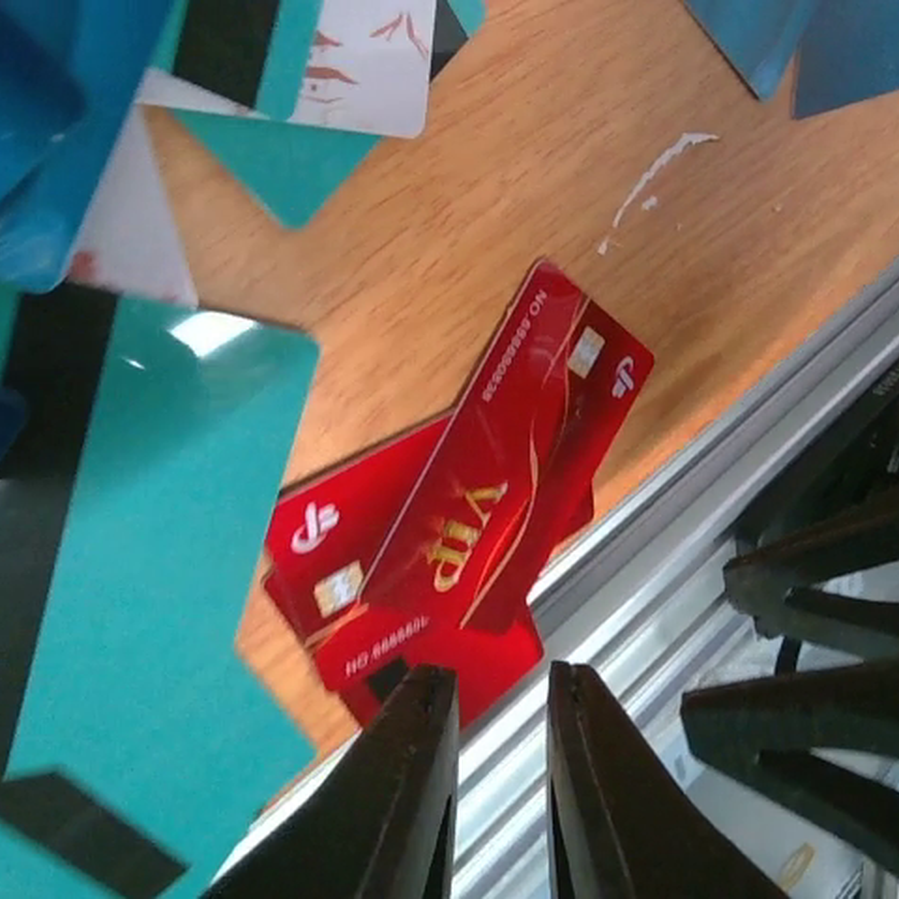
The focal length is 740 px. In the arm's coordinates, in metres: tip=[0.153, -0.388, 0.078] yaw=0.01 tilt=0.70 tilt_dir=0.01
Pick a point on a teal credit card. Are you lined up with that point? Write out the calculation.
Teal credit card: at (98, 748)
Going straight down, the gripper lands at: (285, 504)
Gap right in the image ≈ -0.041 m
Gap up in the image ≈ -0.038 m
Image right, in the arm's axes = (cos(yaw), sin(yaw)) = (cos(0.01), sin(0.01)) = (1.000, 0.010)
Image up, in the arm's axes = (-sin(yaw), cos(yaw)) = (-0.010, 1.000)
Move = gap right × image right + gap up × image up = -0.041 × (1.000, 0.010) + (-0.038) × (-0.010, 1.000) = (-0.041, -0.038) m
New position = tip + move = (0.153, -0.388) + (-0.041, -0.038) = (0.112, -0.426) m
Length of the move = √((-0.041)² + (-0.038)²) = 0.056 m
Lined up (within 0.02 m)? 0.056 ≥ 0.02, so no
